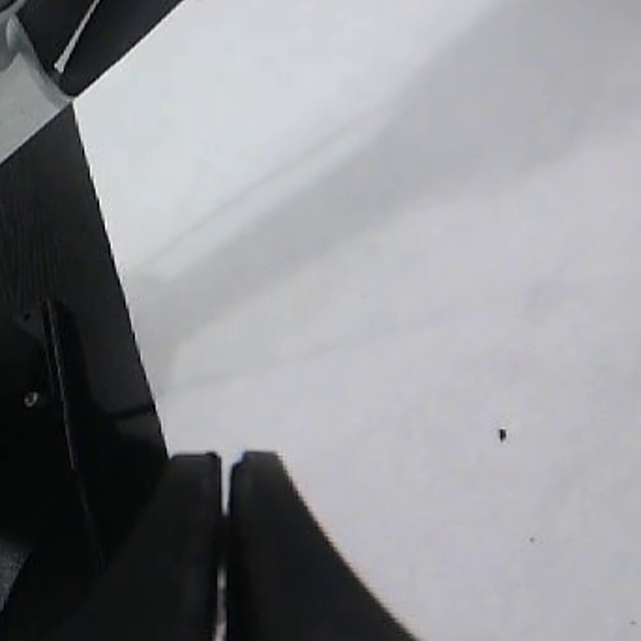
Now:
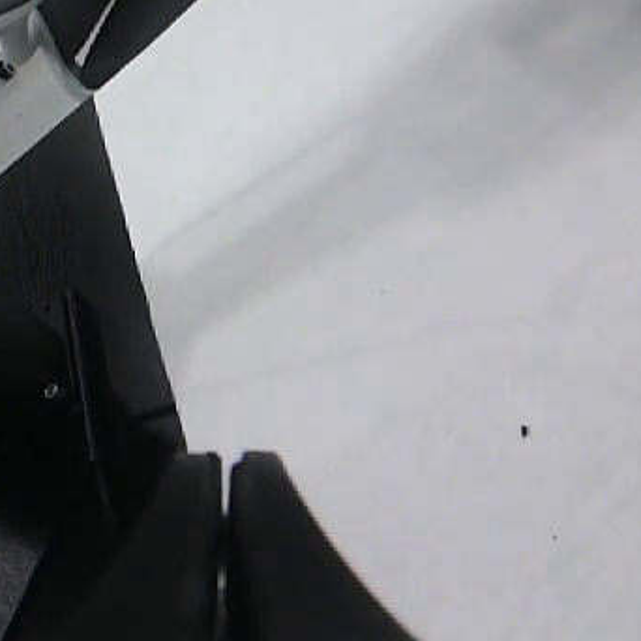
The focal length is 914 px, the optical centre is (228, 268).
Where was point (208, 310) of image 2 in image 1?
[189, 316]
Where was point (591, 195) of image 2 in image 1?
[566, 200]
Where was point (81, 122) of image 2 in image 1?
[61, 129]
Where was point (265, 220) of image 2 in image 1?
[244, 226]
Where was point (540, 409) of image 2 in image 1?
[518, 412]
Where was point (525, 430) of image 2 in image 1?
[503, 433]
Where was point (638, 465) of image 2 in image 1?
[614, 467]
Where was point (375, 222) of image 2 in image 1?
[354, 227]
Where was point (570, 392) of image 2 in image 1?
[547, 395]
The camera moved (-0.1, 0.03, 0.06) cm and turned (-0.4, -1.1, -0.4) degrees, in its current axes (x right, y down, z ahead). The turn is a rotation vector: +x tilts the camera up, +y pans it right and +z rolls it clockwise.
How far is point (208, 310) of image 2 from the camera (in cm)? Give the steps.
In image 1: (189, 316)
Lens distortion: small
Without the rotation = (189, 316) rotated by (0.4, 1.1, 0.4) degrees = (206, 309)
Parallax in x = 206 - 208 = -2 px, too small to triangulate
Depth by eye ~ 40.7 cm
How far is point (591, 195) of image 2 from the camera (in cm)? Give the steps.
In image 1: (566, 200)
Lens distortion: small
Without the rotation = (566, 200) rotated by (0.4, 1.1, 0.4) degrees = (587, 195)
Parallax in x = 587 - 591 = -4 px, too small to triangulate
Depth by eye ~ 31.0 cm
